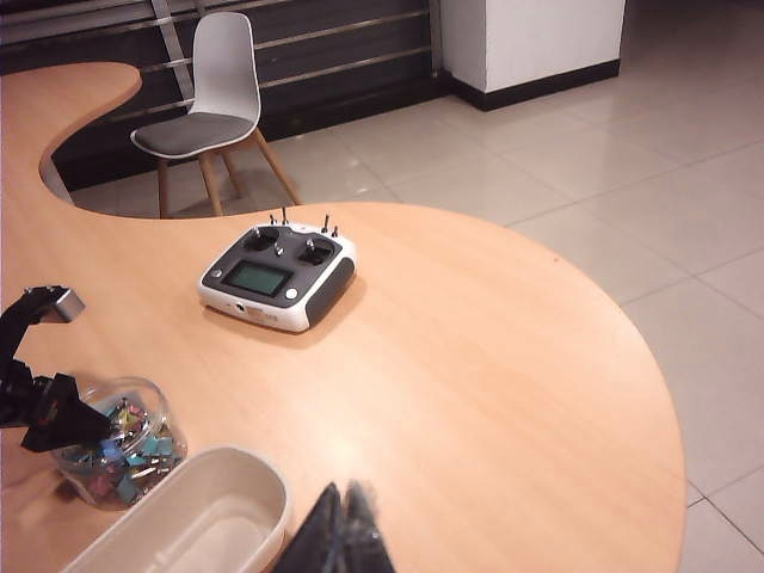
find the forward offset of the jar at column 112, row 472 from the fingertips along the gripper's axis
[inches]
9.4 inches.

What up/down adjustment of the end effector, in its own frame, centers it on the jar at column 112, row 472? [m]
Down 0.290 metres.

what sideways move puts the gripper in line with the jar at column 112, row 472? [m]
Left 0.227 metres.

